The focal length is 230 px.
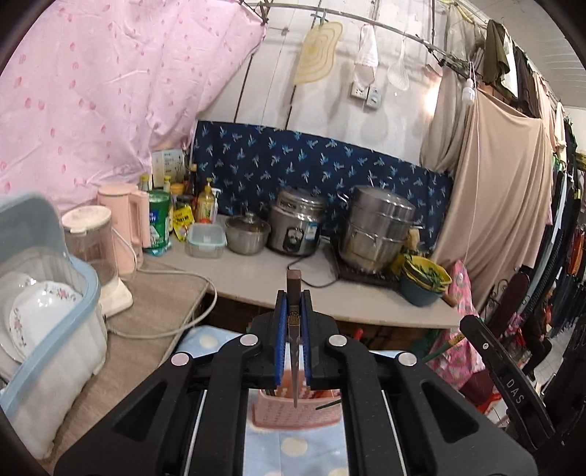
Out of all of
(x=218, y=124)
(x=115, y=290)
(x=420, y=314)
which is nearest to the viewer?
(x=115, y=290)

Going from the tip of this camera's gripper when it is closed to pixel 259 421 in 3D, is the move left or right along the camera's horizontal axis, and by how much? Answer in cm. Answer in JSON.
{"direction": "left", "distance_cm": 6.3}

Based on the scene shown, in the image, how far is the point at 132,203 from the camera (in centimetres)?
48.1

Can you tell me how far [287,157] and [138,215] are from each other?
0.766m

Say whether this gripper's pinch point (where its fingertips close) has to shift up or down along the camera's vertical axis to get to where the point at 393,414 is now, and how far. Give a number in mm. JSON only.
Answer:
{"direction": "down", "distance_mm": 26}

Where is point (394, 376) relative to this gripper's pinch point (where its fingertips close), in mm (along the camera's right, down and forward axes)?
(35, 13, -69)

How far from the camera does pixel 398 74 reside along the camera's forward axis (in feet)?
2.638

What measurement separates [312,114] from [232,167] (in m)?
0.515

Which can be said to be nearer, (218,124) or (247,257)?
(247,257)

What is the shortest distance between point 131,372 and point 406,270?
960 millimetres

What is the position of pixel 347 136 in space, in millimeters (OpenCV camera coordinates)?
(292, -556, 1125)

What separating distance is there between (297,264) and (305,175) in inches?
18.07

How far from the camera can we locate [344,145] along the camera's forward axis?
3.385 ft

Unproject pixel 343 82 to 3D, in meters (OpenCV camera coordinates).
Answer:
(0.274, -0.854, 1.009)

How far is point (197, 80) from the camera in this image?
2.420 ft

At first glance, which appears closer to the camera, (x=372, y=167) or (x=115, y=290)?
(x=115, y=290)

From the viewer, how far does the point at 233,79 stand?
100.1 cm

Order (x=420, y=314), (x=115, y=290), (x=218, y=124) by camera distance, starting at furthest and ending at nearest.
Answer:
(x=218, y=124) > (x=420, y=314) > (x=115, y=290)

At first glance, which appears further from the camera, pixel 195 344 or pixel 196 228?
pixel 196 228

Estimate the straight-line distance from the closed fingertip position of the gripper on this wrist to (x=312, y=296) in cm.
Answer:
63.8

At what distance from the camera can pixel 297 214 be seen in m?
0.887

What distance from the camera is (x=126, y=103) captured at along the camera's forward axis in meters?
0.458

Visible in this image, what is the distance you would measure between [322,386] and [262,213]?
117.5cm

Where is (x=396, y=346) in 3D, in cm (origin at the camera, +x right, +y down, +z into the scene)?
(48.7, 52.1, 90.0)

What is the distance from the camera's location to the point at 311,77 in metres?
0.804

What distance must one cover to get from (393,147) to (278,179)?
693 millimetres

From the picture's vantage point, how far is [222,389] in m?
0.052
